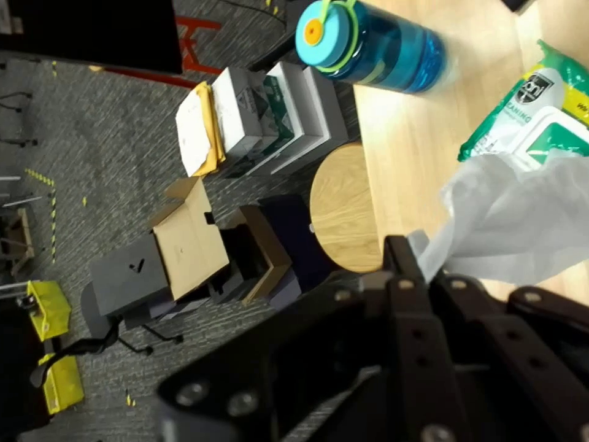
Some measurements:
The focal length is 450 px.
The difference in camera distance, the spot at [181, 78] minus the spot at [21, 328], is -2.1 m.
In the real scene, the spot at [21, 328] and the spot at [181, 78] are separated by 3.6 m, point to point.
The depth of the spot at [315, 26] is 0.5 m.
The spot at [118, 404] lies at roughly 4.7 m from the camera.
